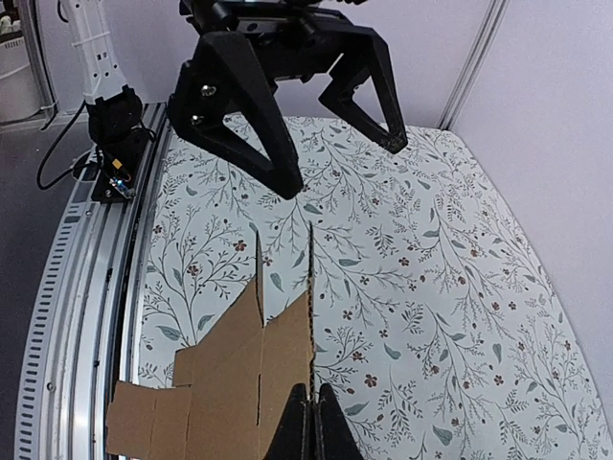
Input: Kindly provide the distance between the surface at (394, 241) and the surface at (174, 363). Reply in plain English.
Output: I'd say 36.9 cm.
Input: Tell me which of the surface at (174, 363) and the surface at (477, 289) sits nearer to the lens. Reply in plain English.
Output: The nearer one is the surface at (174, 363).
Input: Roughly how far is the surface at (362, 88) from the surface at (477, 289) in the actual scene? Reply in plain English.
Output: My estimate is 51.7 cm.
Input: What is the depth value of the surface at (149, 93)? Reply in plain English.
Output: 64.9 cm or so.
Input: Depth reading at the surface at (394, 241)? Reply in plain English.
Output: It's about 51.4 cm away.
